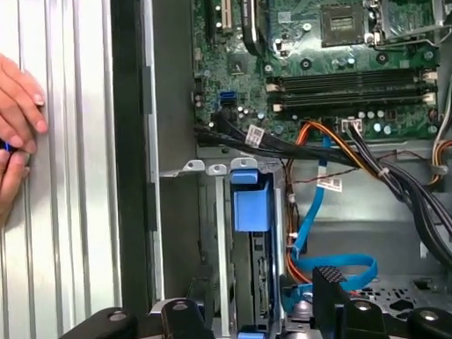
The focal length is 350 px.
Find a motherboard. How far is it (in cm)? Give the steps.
Pixel: (309, 32)
Edge pixels: (193, 35), (433, 35)
Size in the image = 433 - 193 = 240 px
Actual size ≈ 24.5 cm
Depth = focal length · actual size / size in the image = 350 · 24.5 / 240 = 35.7 cm
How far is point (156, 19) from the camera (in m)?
0.250
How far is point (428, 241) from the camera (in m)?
0.245
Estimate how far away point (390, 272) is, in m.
0.364
